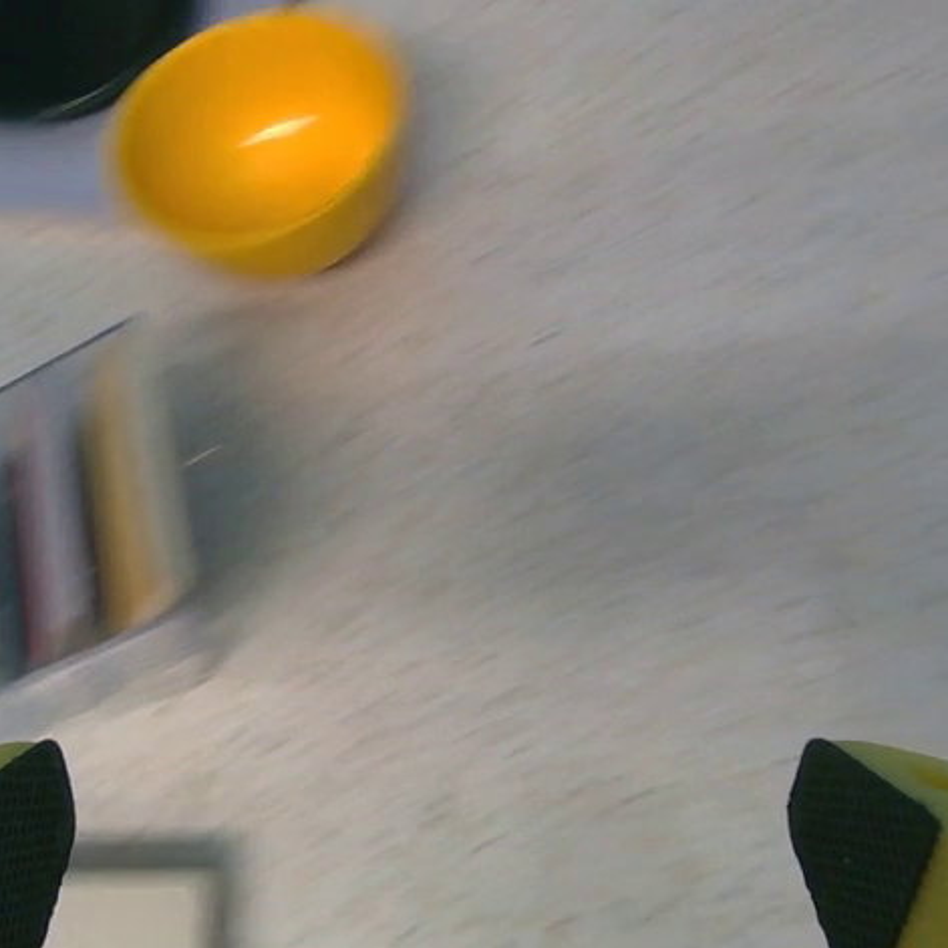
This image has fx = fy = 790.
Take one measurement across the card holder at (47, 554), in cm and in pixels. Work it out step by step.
True size ≈ 10.8 cm
Edge pixels: (8, 385), (64, 714)
Size in the image = sqrt((64 - 8)^2 + (714 - 385)^2) = 334 px
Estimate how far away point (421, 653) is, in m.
0.26
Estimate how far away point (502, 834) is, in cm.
23.5
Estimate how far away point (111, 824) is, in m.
0.26
